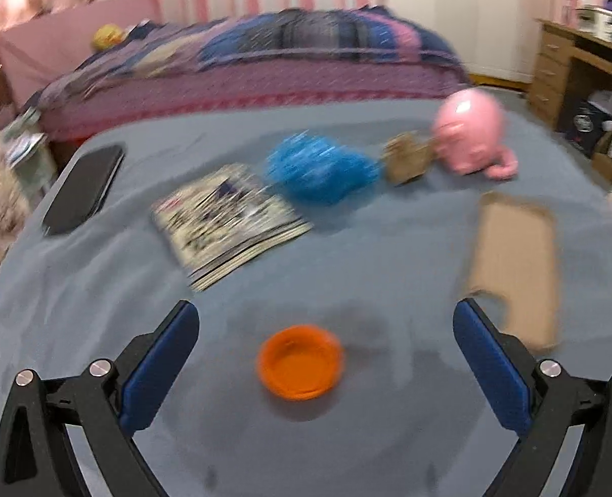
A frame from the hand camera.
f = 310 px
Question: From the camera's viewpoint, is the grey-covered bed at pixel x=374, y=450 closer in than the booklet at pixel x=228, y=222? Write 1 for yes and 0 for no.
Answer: 1

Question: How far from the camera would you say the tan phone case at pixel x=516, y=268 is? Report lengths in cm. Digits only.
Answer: 19.3

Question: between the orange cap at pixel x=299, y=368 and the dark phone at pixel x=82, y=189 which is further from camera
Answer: dark phone

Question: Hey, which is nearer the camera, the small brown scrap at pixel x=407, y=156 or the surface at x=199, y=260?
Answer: surface at x=199, y=260

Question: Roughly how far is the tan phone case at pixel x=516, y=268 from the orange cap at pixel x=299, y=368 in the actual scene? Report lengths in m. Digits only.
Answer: 0.168

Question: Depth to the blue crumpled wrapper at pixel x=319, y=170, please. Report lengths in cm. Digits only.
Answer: 23.8

